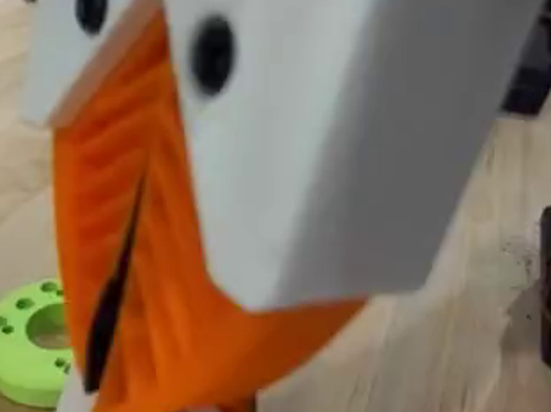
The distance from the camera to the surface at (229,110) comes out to 8.9 cm.
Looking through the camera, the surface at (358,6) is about 7.5 cm away.
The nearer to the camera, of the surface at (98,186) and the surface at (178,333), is the surface at (178,333).
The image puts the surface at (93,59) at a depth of 12.8 cm.
